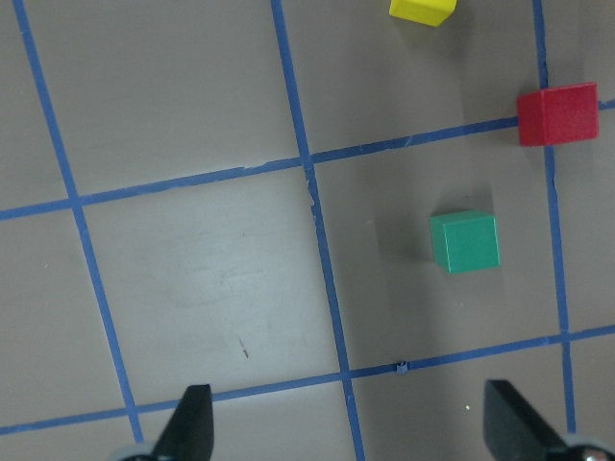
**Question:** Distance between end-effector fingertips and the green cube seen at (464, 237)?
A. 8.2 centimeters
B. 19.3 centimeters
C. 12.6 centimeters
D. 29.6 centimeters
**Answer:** D

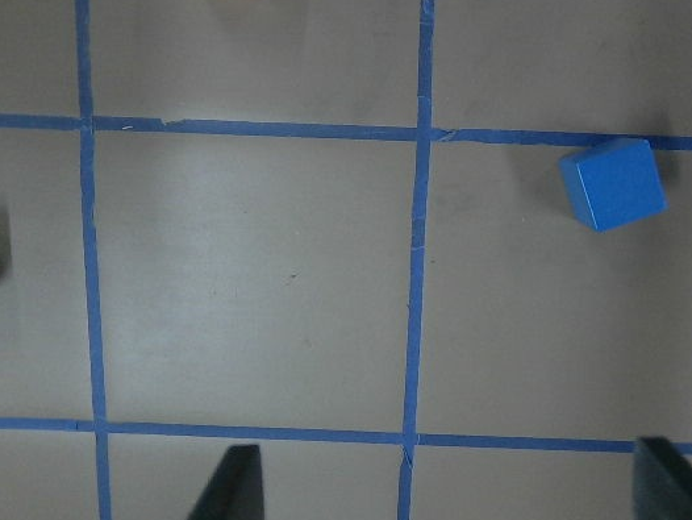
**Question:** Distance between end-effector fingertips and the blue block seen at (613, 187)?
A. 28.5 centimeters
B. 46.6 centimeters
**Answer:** A

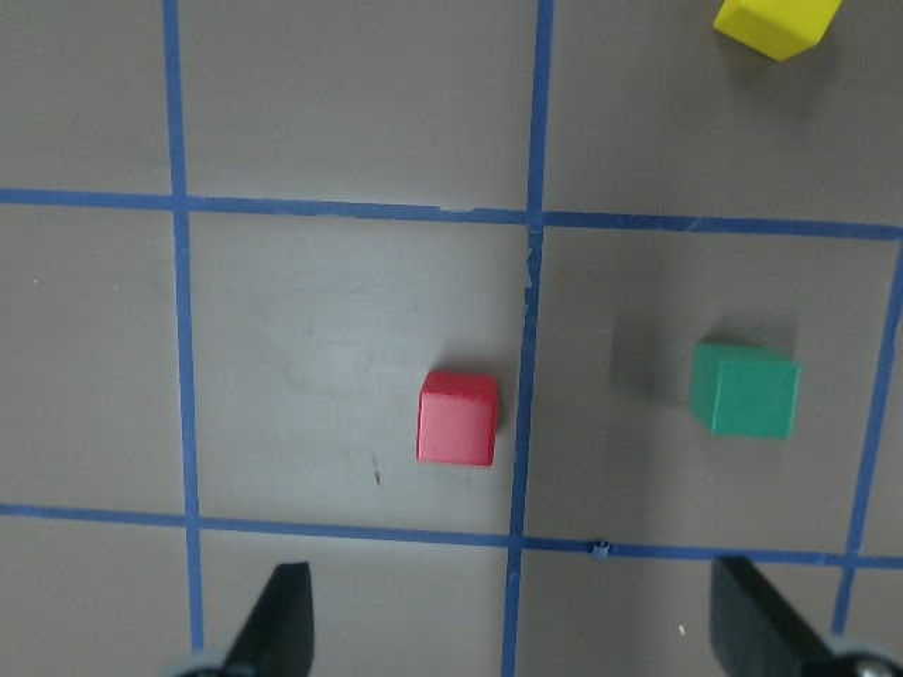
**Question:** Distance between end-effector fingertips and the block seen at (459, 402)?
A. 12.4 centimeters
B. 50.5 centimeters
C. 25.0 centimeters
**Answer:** C

